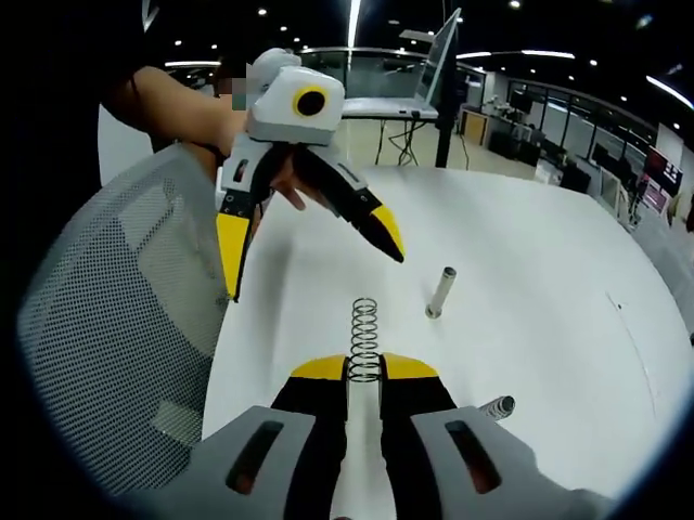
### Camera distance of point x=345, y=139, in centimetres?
Roughly 339.8 cm

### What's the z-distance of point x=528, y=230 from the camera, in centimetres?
Roughly 33.9 cm

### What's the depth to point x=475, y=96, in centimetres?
Roughly 408.2 cm

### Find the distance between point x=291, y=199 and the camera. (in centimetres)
Roughly 25.4 cm

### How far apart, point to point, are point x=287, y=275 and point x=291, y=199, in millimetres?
Roughly 88 mm

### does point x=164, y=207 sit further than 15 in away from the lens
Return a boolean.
False

